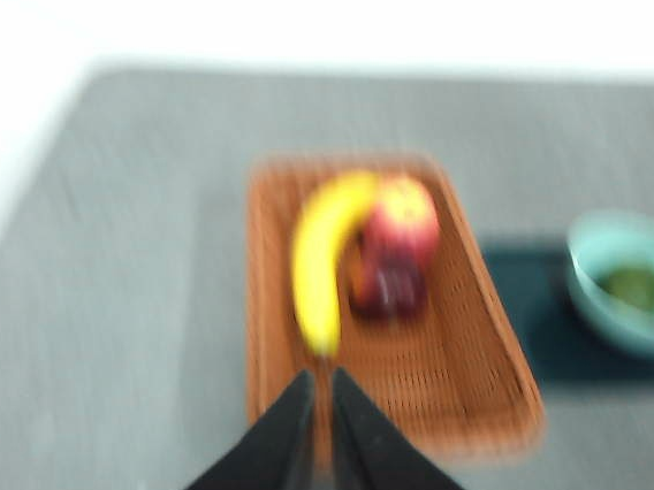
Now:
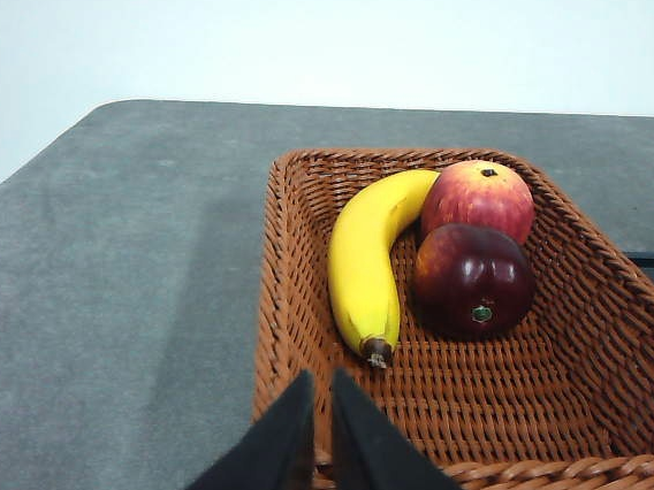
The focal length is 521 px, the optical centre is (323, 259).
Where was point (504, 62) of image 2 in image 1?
[458, 31]
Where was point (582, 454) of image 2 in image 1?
[441, 408]
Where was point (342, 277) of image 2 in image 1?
[302, 291]
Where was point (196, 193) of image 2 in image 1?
[189, 185]
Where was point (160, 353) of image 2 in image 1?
[180, 339]
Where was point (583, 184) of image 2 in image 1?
[503, 167]
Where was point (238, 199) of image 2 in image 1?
[224, 191]
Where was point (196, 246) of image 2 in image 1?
[195, 242]
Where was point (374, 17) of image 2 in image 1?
out of view
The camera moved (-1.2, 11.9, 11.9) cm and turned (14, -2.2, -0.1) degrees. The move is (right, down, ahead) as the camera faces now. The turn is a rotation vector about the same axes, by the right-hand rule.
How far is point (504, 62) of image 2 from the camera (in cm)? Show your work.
Same point in image 1: (458, 31)
Lens distortion: small
With the camera's turn undone = (458, 31) rotated by (-14, 2.2, 0.1) degrees = (469, 169)
Disparity in y = 169 - 62 = 107 px
Pixels from centre = 169 - 259 = -90 px
Depth = (focal length × move down - pixels from centre × move ahead) / disparity = (521 × 11.9 - (-90) × 11.9) / 107 = (6199.9 - (-1071)) / 107 = 7270.9 / 107 = 68.0 cm
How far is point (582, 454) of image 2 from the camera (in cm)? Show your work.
Same point in image 1: (441, 408)
Lens distortion: small
With the camera's turn undone = (441, 408) rotated by (-14, 2.2, 0.1) degrees = (476, 562)
Disparity in y = 562 - 454 = 108 px
Pixels from centre = 562 - 259 = 303 px
Depth = (focal length × move down - pixels from centre × move ahead) / disparity = (521 × 11.9 - 303 × 11.9) / 108 = (6199.9 - 3605.7) / 108 = 2594.2 / 108 = 24.0 cm
